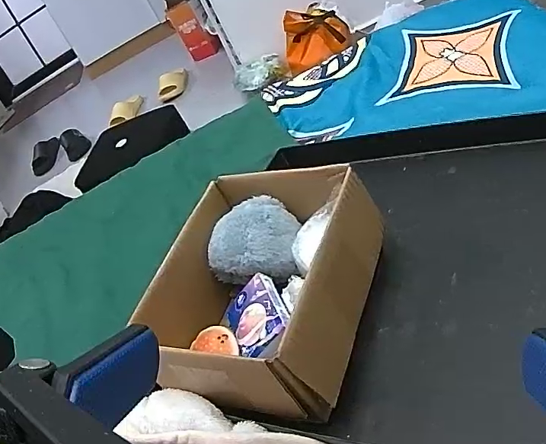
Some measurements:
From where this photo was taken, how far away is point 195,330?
505 mm
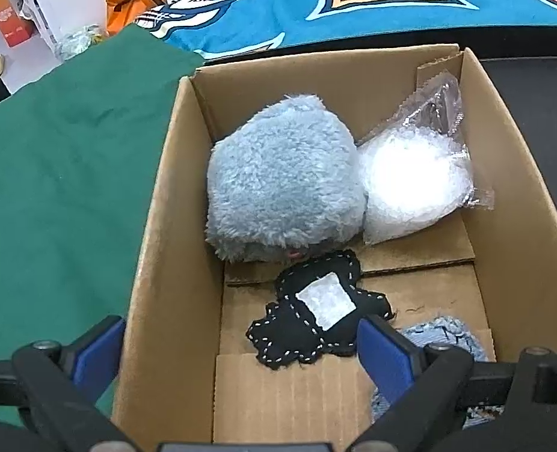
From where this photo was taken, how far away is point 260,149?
192 mm
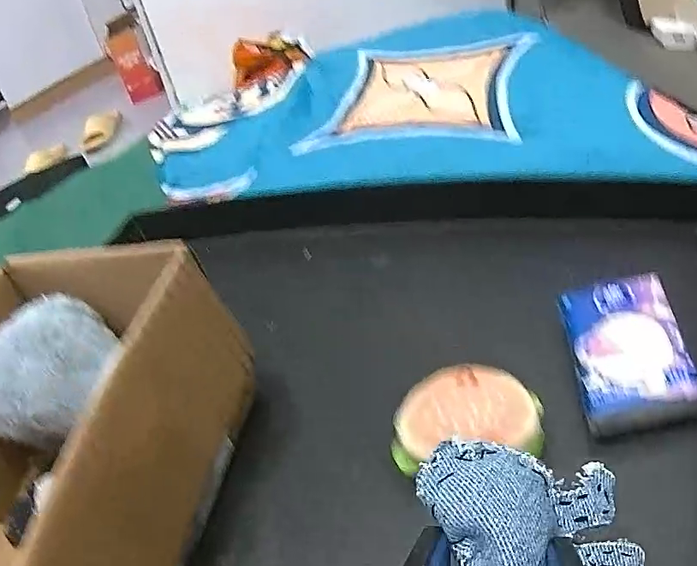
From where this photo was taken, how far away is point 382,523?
255 mm
